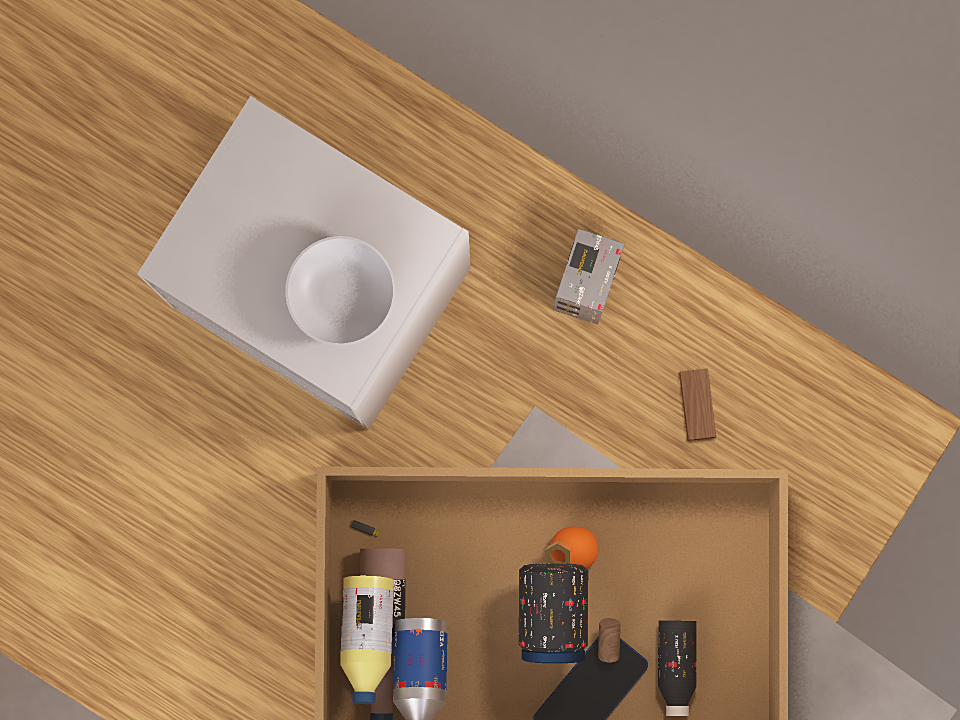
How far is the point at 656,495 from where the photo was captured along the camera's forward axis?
4592 mm

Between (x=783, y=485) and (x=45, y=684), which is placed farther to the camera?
(x=45, y=684)

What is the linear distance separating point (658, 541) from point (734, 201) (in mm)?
983

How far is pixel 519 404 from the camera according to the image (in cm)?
460.7

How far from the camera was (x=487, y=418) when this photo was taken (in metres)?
4.605

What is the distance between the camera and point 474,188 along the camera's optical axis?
462.8cm

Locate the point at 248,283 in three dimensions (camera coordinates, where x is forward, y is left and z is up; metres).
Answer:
(4.173, 0.278, 0.092)

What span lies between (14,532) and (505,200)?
0.785 m

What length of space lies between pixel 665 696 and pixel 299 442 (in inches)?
23.11

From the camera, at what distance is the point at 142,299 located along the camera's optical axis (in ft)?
15.152

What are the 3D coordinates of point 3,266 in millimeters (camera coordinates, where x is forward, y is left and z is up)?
(4622, 633, 124)

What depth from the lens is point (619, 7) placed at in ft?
17.878

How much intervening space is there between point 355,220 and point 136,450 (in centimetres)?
59.7

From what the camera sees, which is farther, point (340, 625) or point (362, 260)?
point (340, 625)

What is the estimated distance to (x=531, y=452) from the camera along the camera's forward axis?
4.600m

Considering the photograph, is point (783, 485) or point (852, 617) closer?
point (783, 485)

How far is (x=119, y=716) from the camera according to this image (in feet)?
15.020

